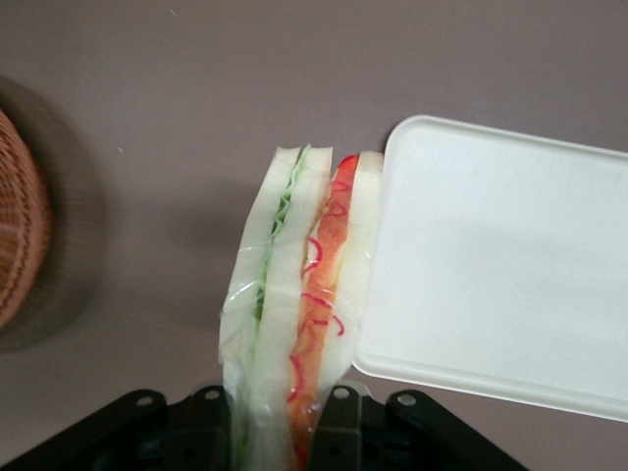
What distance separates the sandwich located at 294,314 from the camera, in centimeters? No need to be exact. 12 centimeters
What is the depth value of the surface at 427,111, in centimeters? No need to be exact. 37 centimeters
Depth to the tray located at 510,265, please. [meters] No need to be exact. 0.39 meters
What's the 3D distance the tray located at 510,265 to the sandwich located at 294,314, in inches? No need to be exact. 13 inches
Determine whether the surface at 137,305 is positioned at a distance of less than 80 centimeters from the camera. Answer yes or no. Yes
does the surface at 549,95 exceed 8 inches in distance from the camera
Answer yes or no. Yes
